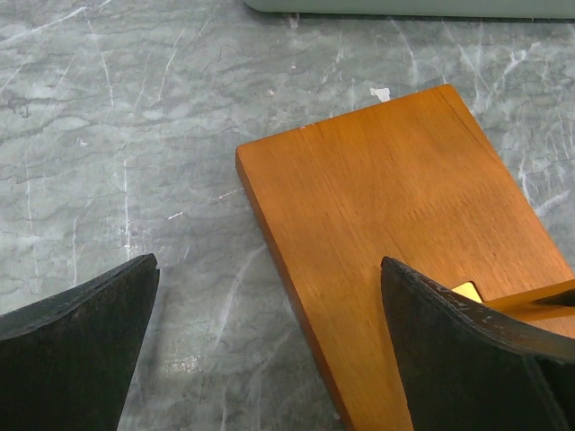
1. Does the camera see point (315, 210) at a greater distance than point (11, 21)? (yes/no)
no
2. distance camera point (190, 327)
Reply in plain English.
From the viewpoint of this photo, point (190, 327) is 0.16 metres away.
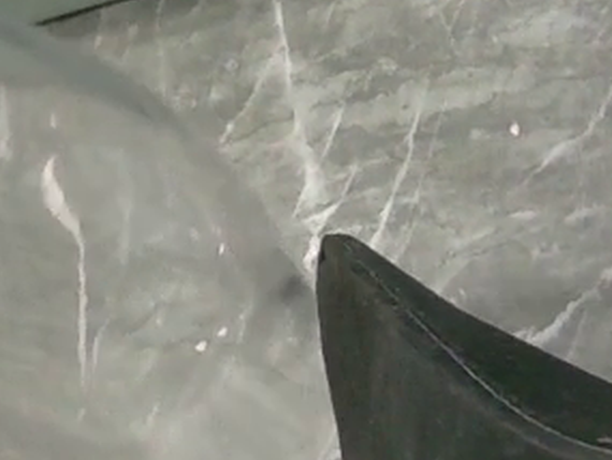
3. Does the camera see point (142, 76) at a greater distance than point (563, 426)? (yes/no)
yes
4. distance camera point (331, 9)
Reply in plain English.
From the viewpoint of this photo, point (331, 9) is 0.29 metres away.
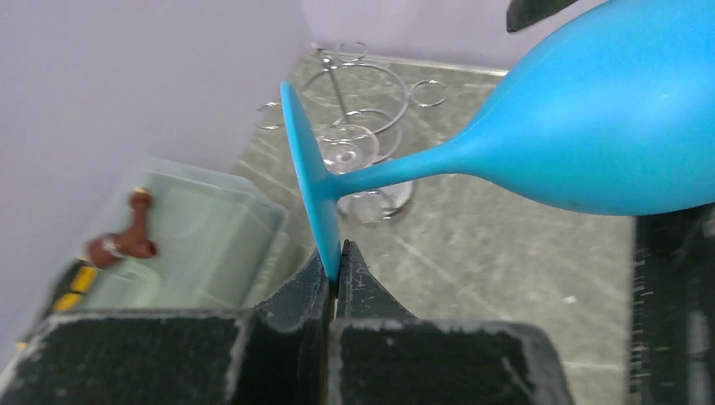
5. Does the camera see point (68, 390) at a greater distance than point (398, 69)? (yes/no)
no
6. distance camera point (385, 221)
Reply in plain English.
From the viewpoint of this photo, point (385, 221) is 0.62 metres away.
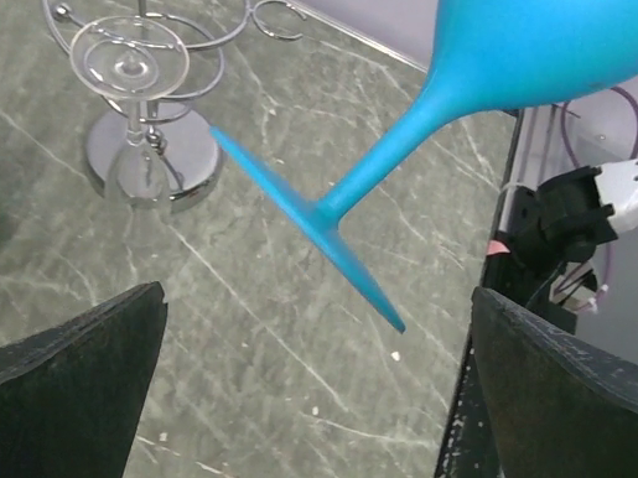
7. Does the camera see point (337, 134) at a greater distance than point (228, 393)? (yes/no)
yes
8. distance camera point (171, 291)
Reply in plain English.
From the viewpoint of this photo, point (171, 291) is 0.54 metres away.
